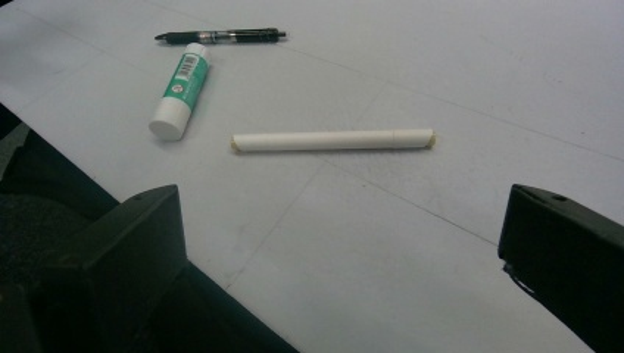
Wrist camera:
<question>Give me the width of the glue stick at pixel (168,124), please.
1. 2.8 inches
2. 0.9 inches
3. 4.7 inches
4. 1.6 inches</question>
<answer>2</answer>
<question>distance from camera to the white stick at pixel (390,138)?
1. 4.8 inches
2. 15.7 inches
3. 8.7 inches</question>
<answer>3</answer>
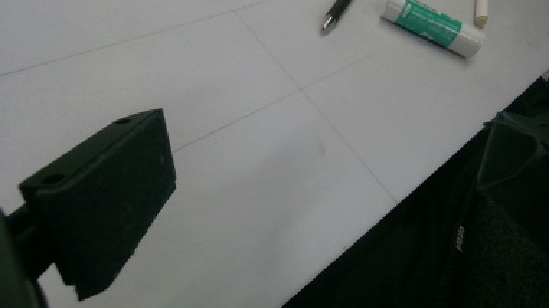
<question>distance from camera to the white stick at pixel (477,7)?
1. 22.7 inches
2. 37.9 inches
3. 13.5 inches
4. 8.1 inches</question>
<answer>3</answer>
